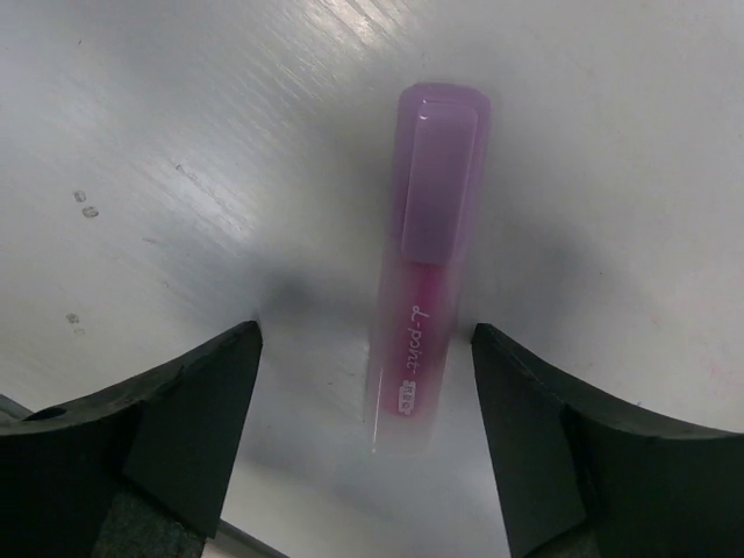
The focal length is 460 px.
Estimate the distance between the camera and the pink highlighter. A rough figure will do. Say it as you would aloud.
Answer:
one hundred sixteen millimetres
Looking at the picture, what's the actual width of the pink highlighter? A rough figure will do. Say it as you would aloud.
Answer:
twenty-four millimetres
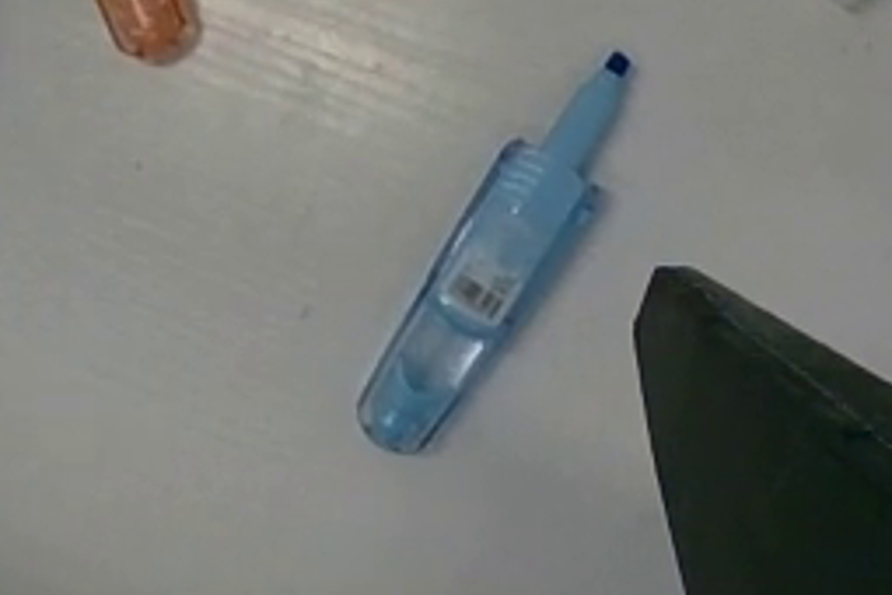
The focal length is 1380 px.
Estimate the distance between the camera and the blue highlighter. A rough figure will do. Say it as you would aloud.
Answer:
three hundred thirty-five millimetres
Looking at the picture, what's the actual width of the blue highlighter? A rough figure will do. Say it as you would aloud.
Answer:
twenty-five millimetres
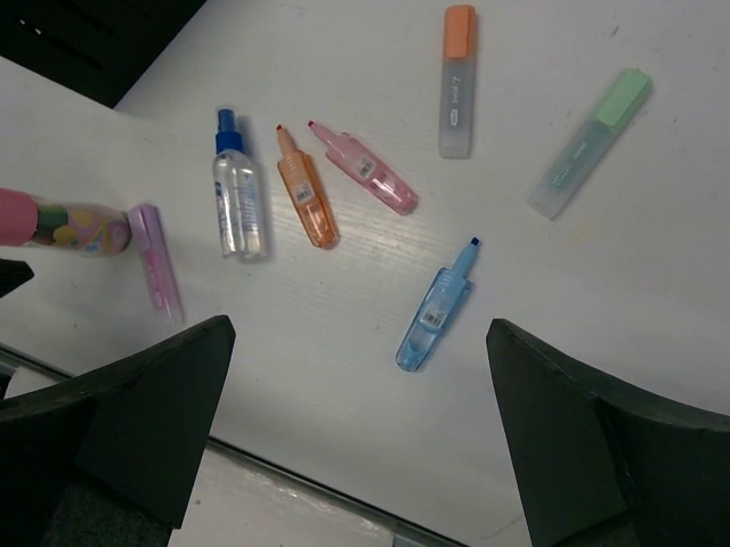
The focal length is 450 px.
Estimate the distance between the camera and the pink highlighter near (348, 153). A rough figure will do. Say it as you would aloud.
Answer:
three hundred fifty-nine millimetres
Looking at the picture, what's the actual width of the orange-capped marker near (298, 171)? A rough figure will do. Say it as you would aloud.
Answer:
twenty-six millimetres
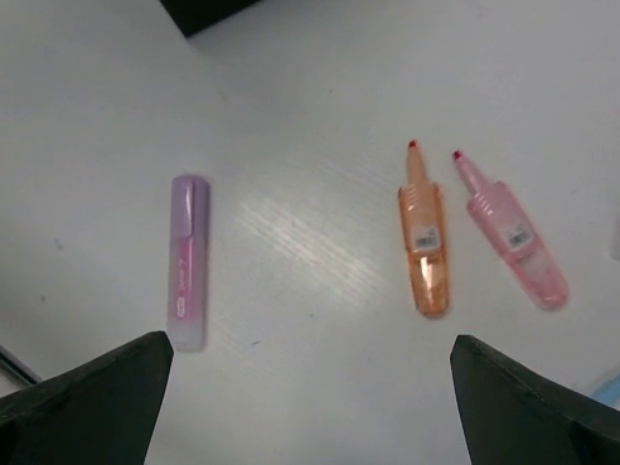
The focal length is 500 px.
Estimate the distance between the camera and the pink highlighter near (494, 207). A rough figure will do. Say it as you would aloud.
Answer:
three hundred six millimetres
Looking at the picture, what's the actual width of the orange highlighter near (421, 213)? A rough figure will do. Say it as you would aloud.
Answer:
twenty-five millimetres
